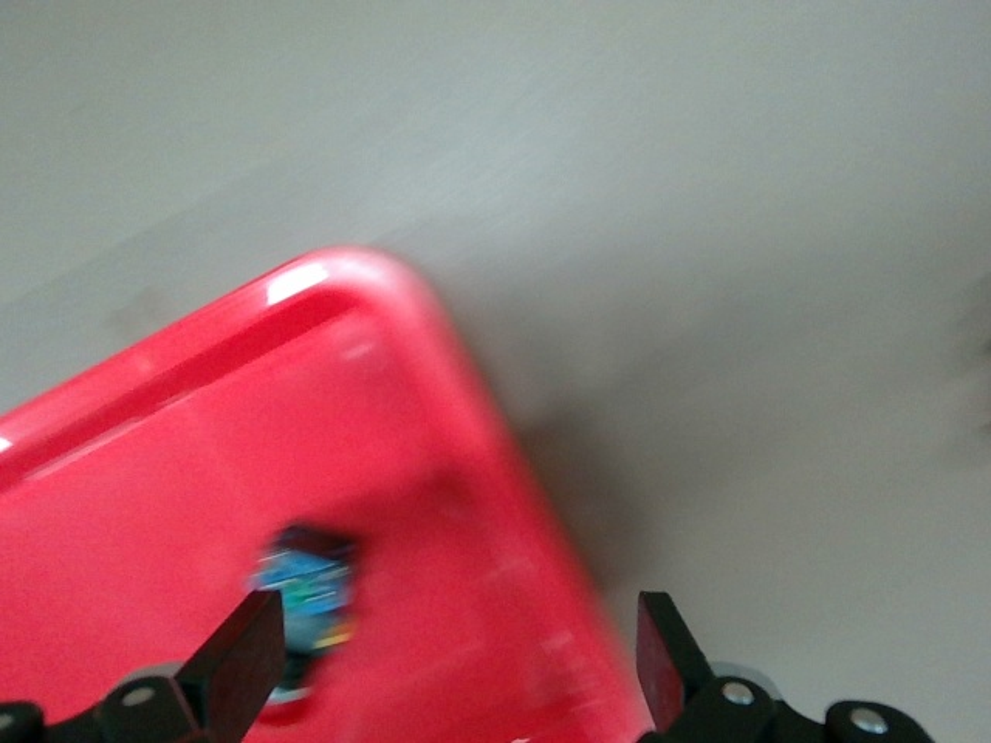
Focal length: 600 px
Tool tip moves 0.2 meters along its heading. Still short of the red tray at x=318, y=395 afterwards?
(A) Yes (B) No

B

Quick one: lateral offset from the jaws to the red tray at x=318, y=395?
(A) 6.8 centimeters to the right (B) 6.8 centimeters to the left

B

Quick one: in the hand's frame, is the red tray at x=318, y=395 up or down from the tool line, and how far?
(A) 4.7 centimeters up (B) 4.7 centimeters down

A

